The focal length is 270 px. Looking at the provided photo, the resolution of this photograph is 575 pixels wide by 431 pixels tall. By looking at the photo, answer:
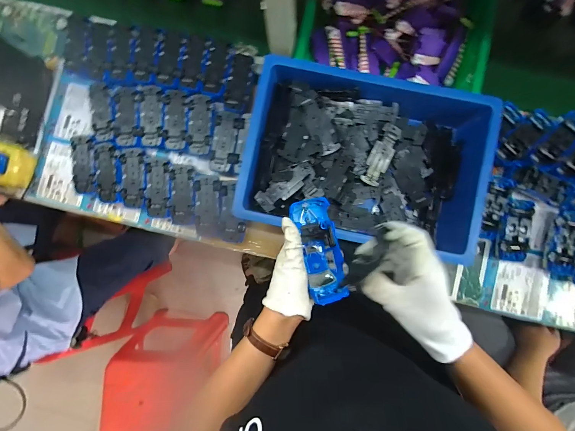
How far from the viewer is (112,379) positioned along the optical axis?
0.913 m

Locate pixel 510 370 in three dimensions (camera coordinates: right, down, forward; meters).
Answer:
(0.634, 0.442, 0.774)

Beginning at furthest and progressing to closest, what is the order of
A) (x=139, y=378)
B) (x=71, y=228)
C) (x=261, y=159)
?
(x=71, y=228), (x=139, y=378), (x=261, y=159)

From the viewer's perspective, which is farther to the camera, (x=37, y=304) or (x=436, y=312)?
(x=37, y=304)

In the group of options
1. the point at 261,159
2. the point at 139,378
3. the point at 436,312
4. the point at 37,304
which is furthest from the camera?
the point at 139,378

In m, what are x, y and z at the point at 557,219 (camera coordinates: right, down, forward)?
(0.564, 0.008, 0.569)

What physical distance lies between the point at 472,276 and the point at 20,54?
3.581 feet

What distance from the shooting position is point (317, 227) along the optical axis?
36.7 cm

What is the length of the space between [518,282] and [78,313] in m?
1.125

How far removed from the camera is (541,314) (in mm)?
603

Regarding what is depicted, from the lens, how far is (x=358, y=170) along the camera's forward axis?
56.9 cm

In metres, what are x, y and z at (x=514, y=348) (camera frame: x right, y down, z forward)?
(0.654, 0.384, 0.784)

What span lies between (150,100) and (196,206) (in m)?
0.250

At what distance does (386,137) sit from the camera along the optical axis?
55.9cm

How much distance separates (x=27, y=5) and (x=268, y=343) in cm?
95.4

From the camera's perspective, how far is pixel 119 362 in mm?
929

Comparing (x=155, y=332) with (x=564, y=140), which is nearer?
(x=564, y=140)

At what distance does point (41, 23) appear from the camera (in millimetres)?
652

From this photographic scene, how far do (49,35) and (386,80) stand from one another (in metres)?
0.790

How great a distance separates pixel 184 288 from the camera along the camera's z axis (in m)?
1.341

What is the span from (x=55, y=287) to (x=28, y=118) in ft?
1.467

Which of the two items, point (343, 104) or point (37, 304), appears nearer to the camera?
point (343, 104)

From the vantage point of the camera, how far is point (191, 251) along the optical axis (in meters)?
1.355
